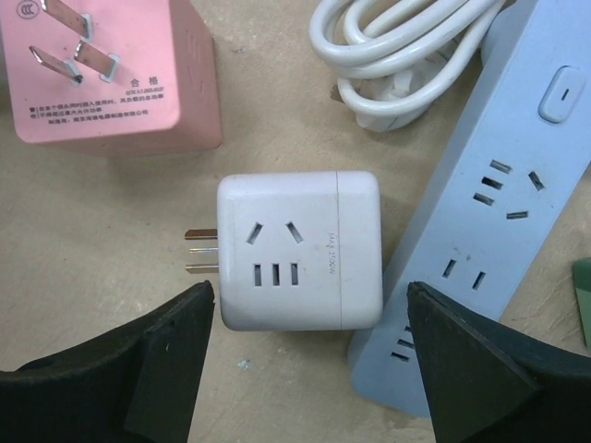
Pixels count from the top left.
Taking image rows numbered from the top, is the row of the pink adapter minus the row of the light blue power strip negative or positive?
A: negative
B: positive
A
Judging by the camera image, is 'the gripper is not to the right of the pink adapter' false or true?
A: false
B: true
A
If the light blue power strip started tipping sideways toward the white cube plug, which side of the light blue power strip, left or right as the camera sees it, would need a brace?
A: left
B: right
A
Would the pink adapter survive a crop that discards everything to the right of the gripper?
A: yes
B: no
A
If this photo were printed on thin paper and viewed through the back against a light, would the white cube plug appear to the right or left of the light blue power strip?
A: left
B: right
B
